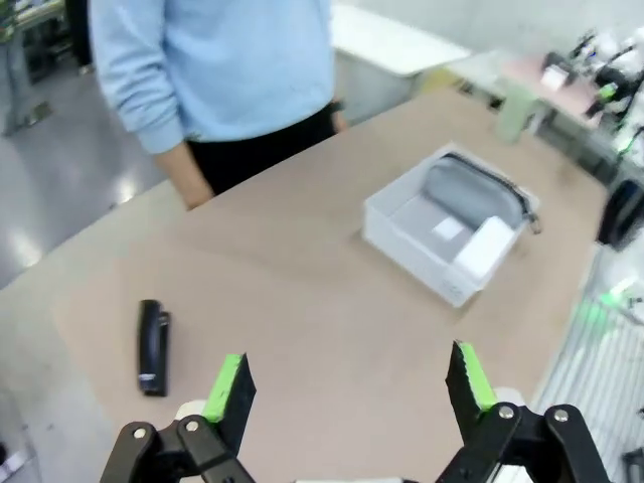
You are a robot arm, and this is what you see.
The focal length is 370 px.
Checking: how far is the point at x=106, y=144 from my camera right now? A rough figure will do. Spell it out.
Answer:
one hundred ninety-nine centimetres
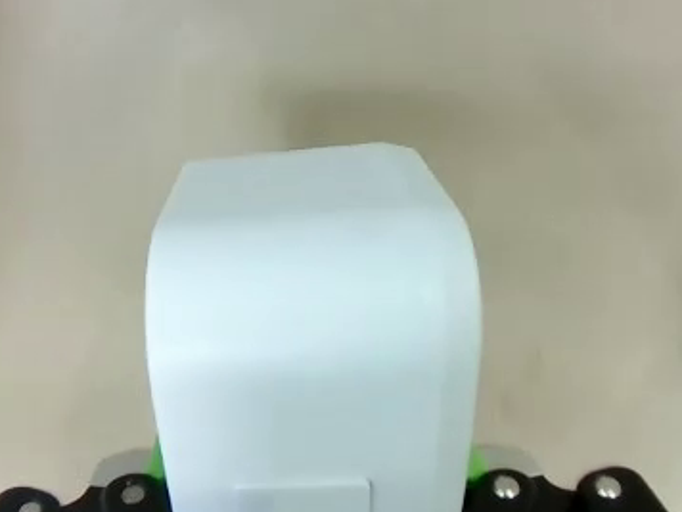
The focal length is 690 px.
Checking: how far is the point at x=443, y=35 from my camera right now? A rough figure will do. Spell it out.
Answer:
twenty-two centimetres
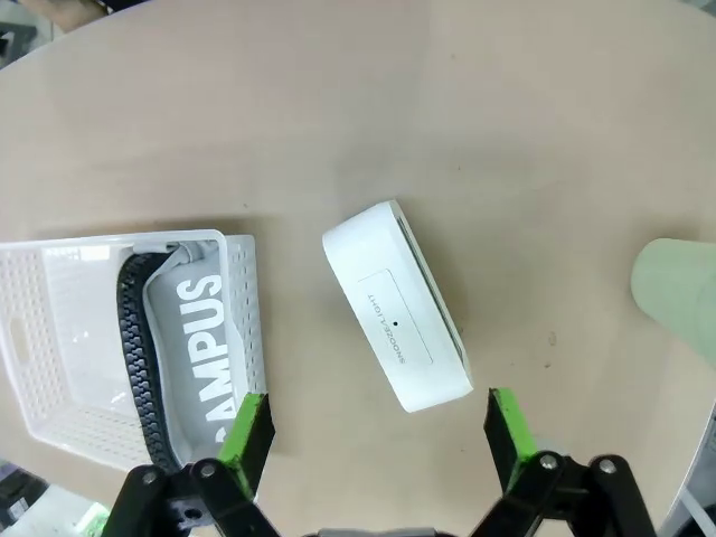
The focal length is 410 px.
Checking: how far is the point at x=503, y=328 from my camera right now? A rough figure will do. Spell it out.
Answer:
thirty centimetres
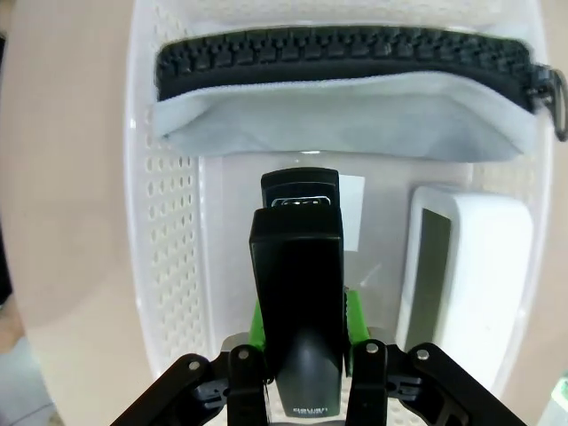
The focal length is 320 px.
Checking: how far is the point at x=127, y=236 from my camera right now? A rough figure will do. Spell it out.
Answer:
twenty-three centimetres
